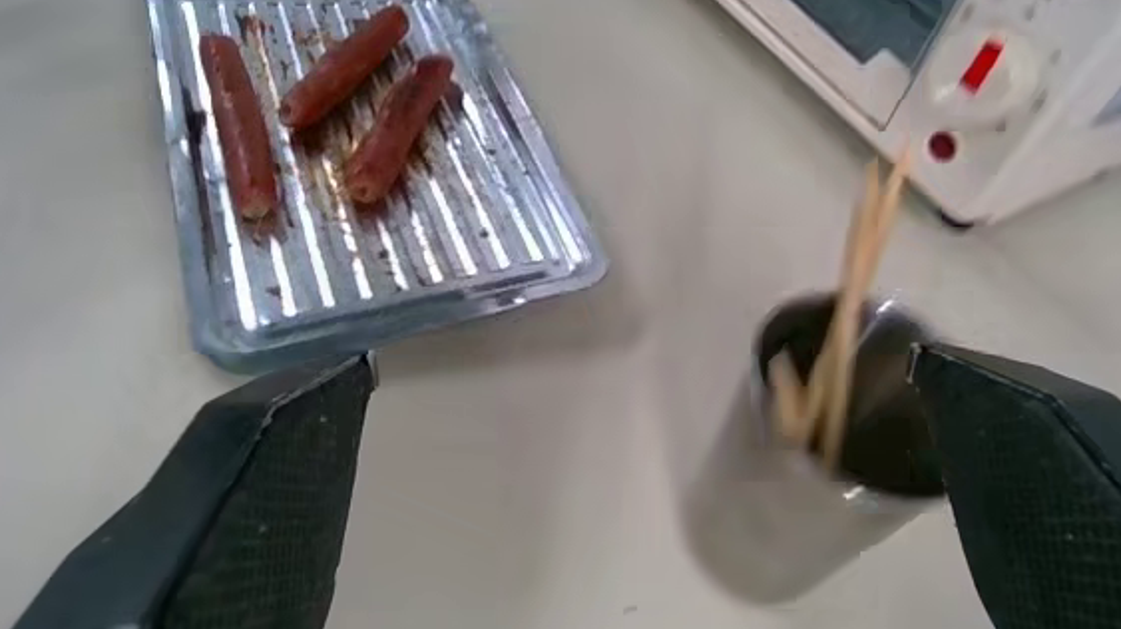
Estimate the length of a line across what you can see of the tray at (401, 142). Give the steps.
Real size ≈ 14.8 cm
Edge pixels: (173, 175), (537, 123)
Size in pixels = √((537 - 173)² + (175 - 123)²) = 368 px
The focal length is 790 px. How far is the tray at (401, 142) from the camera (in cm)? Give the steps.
Distance from the camera = focal length × real size / size in pixels = 790 × 14.8 / 368 = 31.8 cm
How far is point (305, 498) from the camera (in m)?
0.08
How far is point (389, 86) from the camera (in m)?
0.35
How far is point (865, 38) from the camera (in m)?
0.38
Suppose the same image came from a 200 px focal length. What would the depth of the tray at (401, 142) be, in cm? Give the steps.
Distance from the camera = focal length × real size / size in pixels = 200 × 14.8 / 368 = 8.0 cm
